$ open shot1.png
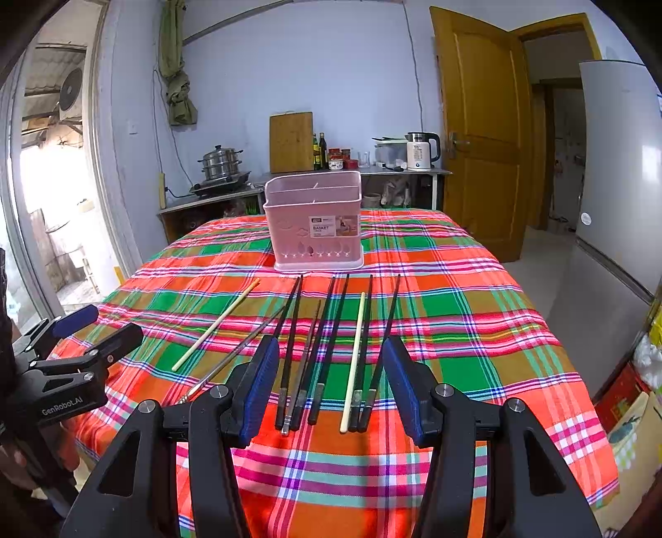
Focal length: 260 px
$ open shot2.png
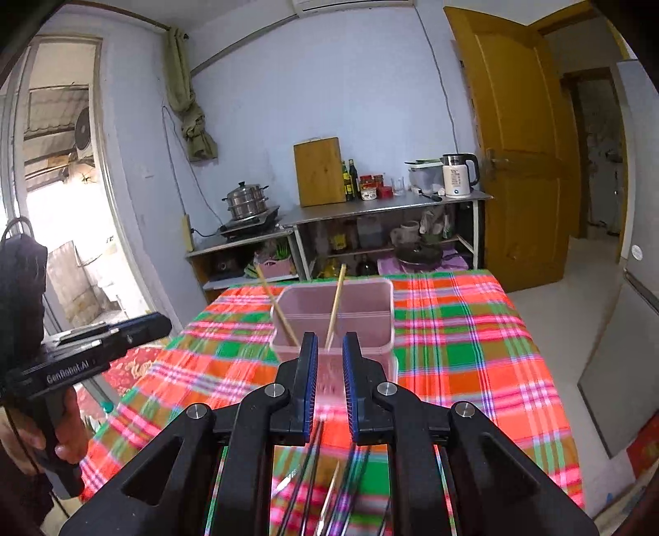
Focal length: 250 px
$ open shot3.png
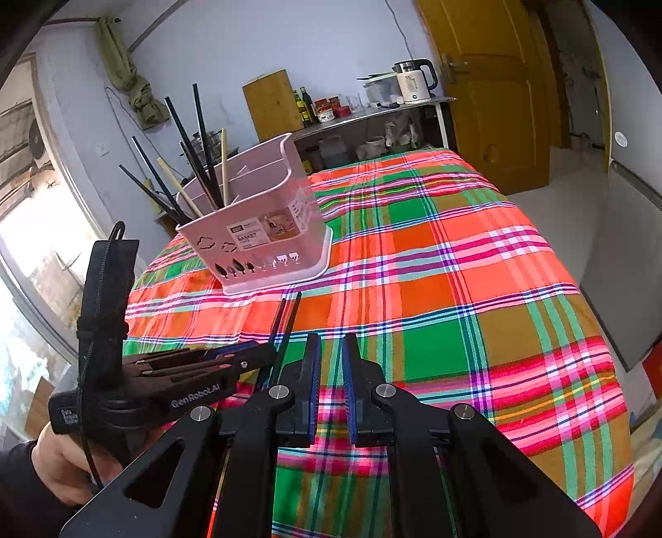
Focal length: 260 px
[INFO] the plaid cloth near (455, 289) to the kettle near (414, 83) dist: 48.4 inches
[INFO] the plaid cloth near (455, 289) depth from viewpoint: 7.4 inches
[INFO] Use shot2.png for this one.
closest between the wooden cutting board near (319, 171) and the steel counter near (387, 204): the steel counter
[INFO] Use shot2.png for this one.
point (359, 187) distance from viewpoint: 61.4 inches
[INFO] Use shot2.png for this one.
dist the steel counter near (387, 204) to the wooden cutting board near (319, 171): 21.6 inches
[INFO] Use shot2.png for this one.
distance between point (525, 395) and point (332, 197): 60.7 inches
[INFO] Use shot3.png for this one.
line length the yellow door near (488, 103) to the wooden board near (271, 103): 52.1 inches
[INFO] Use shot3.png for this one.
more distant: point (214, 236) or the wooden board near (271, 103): the wooden board near (271, 103)
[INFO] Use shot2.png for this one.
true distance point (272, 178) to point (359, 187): 24.3 inches
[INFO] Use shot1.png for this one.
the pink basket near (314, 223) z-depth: 14.4 inches
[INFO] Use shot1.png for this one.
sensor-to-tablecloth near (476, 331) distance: 9.7 inches
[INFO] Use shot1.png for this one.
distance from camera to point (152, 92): 39.8 inches
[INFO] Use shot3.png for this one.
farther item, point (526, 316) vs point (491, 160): point (491, 160)
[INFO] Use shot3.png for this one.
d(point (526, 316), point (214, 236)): 11.6 inches
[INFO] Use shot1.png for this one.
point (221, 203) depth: 58.4 inches
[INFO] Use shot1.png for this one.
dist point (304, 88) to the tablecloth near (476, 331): 73.1 inches
